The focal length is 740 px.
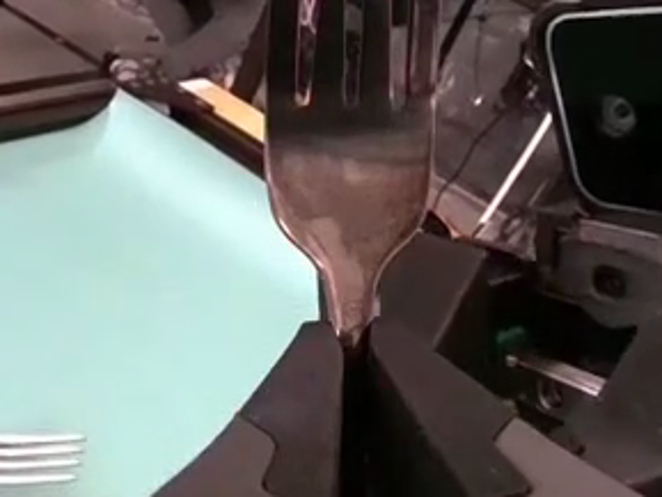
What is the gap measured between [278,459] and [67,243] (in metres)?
0.378

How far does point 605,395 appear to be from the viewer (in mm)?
117

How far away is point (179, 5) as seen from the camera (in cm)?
261.9

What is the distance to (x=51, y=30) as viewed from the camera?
2831mm

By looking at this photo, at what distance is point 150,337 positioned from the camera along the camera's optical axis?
381 millimetres

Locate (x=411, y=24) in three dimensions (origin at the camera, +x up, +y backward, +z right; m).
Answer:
(0.032, -0.106, 0.011)

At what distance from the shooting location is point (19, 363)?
329 millimetres

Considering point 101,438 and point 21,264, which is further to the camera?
point 21,264

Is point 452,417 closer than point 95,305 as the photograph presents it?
Yes

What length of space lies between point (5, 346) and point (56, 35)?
9.139 feet

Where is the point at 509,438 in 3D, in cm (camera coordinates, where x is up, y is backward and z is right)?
(-1.8, -7.2, 1.7)

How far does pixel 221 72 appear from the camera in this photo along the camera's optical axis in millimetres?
2645

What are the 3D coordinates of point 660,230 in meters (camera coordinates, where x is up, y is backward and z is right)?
(0.004, -0.149, 0.064)

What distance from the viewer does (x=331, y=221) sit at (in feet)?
0.352

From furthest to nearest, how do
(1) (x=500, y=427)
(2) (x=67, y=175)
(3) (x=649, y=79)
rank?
(2) (x=67, y=175)
(3) (x=649, y=79)
(1) (x=500, y=427)

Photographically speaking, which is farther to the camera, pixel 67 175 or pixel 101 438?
pixel 67 175

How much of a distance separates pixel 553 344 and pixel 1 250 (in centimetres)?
31.8

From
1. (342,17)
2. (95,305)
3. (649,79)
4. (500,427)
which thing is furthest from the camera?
(95,305)

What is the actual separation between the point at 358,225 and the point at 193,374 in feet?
0.928

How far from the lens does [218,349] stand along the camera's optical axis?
397 mm

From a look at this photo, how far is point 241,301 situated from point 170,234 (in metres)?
0.068

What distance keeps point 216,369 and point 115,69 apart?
2.566m

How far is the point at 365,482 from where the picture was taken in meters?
0.096
